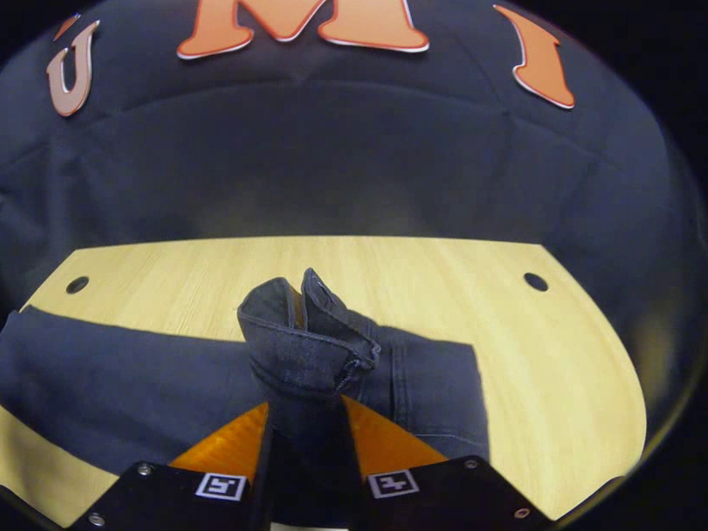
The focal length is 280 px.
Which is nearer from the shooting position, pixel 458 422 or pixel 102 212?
pixel 458 422

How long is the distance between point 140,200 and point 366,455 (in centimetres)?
57.0

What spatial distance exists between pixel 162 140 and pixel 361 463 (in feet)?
1.72

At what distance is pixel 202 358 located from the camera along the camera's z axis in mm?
248

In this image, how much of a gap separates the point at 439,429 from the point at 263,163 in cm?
45.9

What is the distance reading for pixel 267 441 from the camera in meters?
0.09

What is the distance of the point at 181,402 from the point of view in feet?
0.63

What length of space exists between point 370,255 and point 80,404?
19.90 inches

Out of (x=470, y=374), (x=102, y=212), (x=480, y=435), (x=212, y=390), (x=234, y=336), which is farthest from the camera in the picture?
(x=102, y=212)

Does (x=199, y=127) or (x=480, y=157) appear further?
(x=480, y=157)

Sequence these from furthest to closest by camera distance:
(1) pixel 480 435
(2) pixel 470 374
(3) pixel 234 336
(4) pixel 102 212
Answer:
(4) pixel 102 212, (3) pixel 234 336, (2) pixel 470 374, (1) pixel 480 435

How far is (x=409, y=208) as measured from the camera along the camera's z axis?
19.44 inches

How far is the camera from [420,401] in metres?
0.21

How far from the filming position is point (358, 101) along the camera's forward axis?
0.35 meters

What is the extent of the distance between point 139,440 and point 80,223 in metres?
0.58

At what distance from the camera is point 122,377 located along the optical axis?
19.6cm

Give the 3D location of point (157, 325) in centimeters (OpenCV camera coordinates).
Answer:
(-26.6, 9.2, 30.1)

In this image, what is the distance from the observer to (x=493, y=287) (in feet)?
1.47

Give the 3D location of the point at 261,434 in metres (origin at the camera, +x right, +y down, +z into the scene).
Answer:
(-0.037, 0.083, 0.094)

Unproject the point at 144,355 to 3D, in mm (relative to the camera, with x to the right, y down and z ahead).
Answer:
(-238, 115, 234)

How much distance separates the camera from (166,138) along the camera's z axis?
0.34 metres

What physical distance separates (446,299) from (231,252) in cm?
38.0

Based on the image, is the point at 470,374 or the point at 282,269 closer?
the point at 470,374
